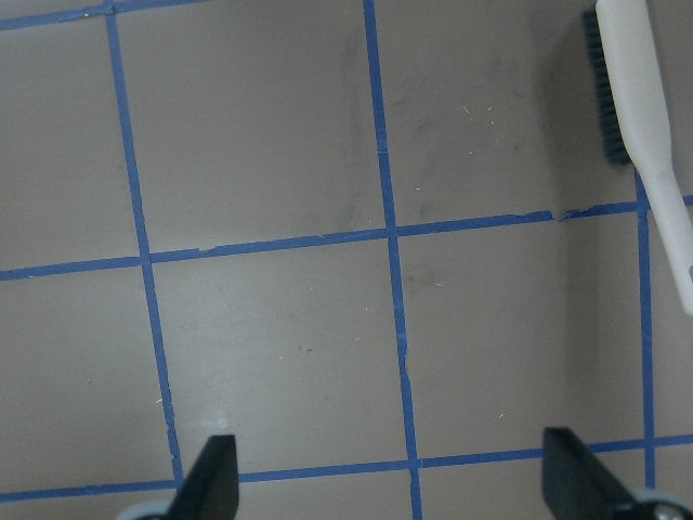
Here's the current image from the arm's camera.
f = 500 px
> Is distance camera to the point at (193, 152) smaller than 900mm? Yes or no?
yes
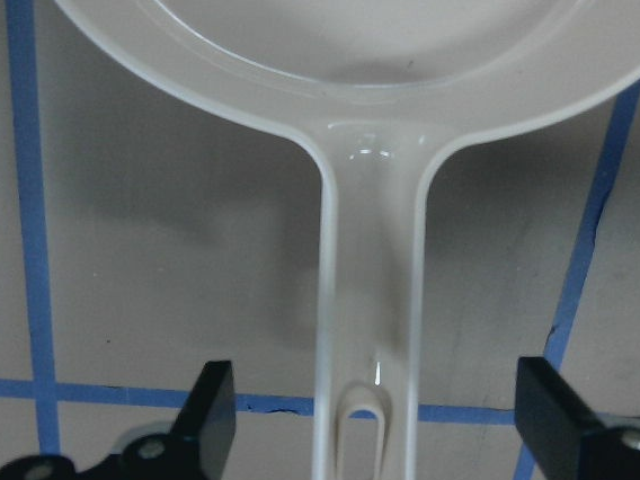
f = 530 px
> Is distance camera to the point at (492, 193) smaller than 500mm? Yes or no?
yes
